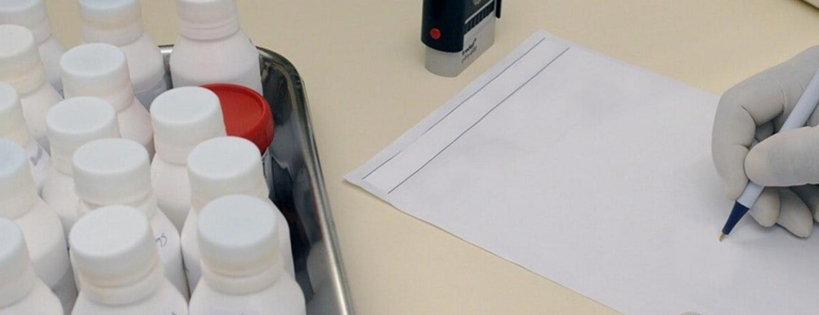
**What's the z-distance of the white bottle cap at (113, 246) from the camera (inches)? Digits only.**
23.5

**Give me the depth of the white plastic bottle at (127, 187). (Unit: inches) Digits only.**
25.4

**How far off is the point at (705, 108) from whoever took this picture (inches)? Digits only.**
35.8

